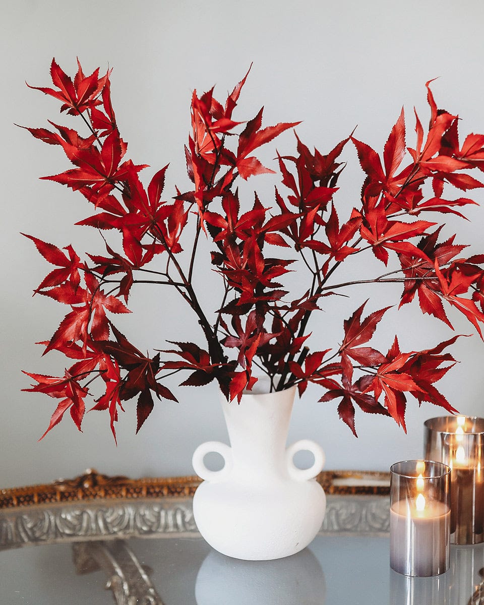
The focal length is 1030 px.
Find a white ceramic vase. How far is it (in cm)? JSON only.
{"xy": [259, 484], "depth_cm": 128.7}
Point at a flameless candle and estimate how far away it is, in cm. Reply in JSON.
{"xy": [420, 517], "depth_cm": 124.5}
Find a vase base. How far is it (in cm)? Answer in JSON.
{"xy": [259, 520], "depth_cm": 126.4}
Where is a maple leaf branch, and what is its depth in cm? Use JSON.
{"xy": [194, 306], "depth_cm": 125.9}
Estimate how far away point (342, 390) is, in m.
1.310
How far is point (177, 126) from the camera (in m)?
1.493
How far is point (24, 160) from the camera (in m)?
1.492
